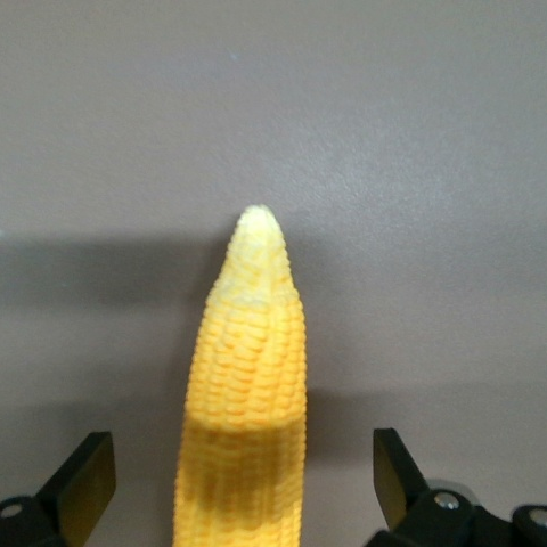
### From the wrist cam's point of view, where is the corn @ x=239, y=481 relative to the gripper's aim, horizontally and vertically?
0 mm to the left, 2 mm down

